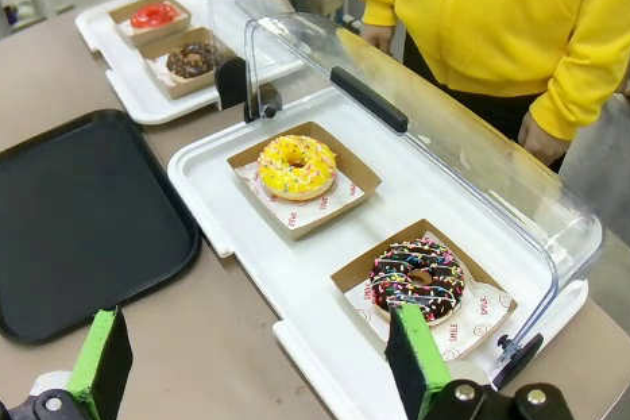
Q1. How wide must the gripper open to fit around the yellow donut @ (296, 164) (m)? Return JSON.
A1. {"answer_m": 0.090}

